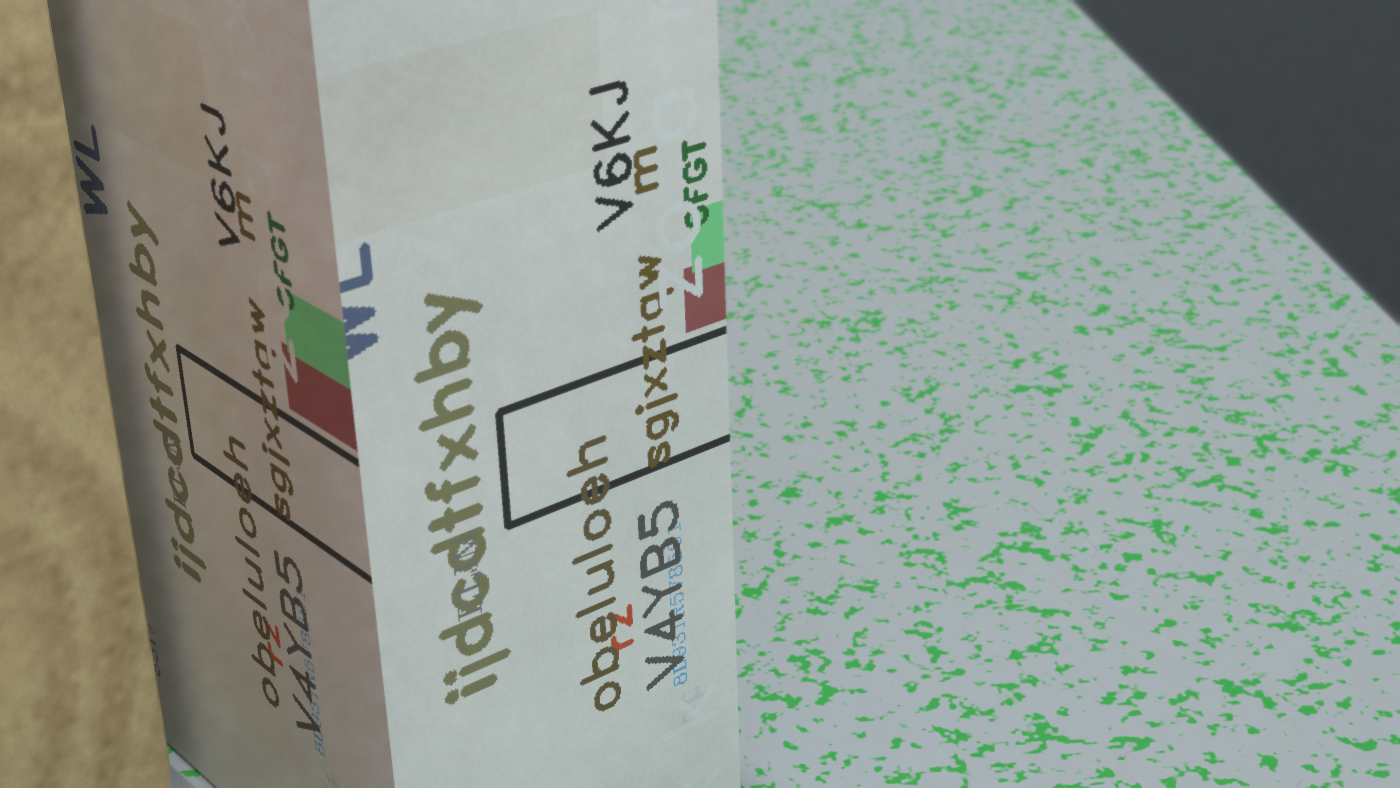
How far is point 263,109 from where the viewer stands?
0.305m

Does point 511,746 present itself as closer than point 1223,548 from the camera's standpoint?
Yes

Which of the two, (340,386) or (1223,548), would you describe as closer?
(340,386)

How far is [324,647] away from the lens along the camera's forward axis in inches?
13.49

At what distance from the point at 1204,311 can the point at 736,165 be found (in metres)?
0.167

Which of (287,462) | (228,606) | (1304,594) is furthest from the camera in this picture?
(1304,594)

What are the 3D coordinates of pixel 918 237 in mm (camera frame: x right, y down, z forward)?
(60, -43, 624)

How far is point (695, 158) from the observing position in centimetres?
33.6

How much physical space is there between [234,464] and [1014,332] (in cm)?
26.4

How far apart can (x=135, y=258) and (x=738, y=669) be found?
0.464 ft

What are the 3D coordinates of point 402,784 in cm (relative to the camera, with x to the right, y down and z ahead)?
(-4.5, 5.9, 33.8)

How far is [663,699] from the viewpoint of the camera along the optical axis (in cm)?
36.9

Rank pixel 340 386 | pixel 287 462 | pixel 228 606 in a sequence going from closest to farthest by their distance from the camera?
pixel 340 386
pixel 287 462
pixel 228 606

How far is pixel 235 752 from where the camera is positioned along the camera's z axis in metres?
0.385

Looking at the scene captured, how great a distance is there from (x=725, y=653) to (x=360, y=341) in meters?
0.098

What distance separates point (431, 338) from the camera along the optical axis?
31.5cm

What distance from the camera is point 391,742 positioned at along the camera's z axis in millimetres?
334

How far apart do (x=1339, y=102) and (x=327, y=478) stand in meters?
2.823

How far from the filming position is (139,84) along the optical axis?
334 millimetres

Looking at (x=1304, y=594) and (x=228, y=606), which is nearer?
(x=228, y=606)

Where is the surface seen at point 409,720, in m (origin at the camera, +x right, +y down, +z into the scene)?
(-0.043, 0.048, 0.335)

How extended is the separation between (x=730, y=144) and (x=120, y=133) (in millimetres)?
369

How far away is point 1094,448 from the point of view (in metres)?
0.506
